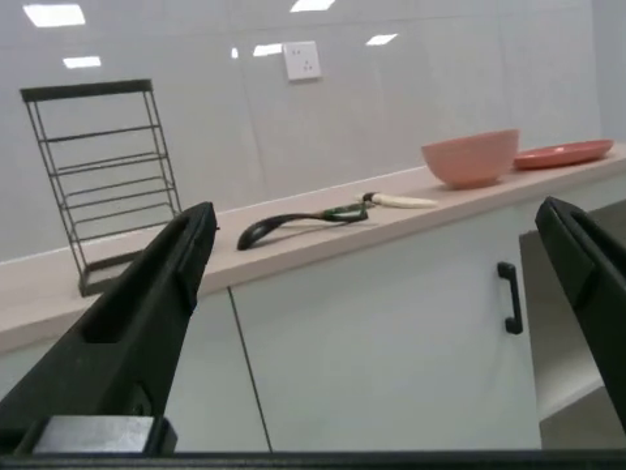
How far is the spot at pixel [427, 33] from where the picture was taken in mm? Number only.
1205
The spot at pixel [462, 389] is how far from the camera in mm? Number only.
580
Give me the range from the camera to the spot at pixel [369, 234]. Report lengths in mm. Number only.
497
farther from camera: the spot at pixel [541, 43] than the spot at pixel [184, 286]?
yep
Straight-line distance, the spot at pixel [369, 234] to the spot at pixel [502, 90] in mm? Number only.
1087
